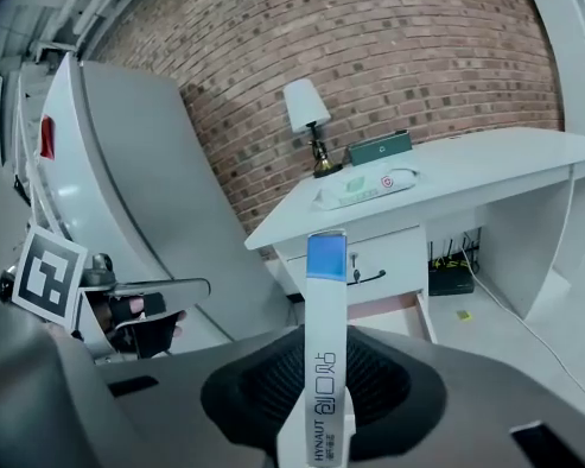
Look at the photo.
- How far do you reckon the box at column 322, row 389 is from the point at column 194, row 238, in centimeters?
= 74.6
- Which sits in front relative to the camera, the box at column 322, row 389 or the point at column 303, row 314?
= box at column 322, row 389
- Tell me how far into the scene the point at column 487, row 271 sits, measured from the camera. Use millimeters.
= 647
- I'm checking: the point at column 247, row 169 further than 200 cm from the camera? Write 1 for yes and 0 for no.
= 0
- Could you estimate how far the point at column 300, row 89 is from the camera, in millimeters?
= 594
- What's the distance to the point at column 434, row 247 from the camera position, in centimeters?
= 84.9
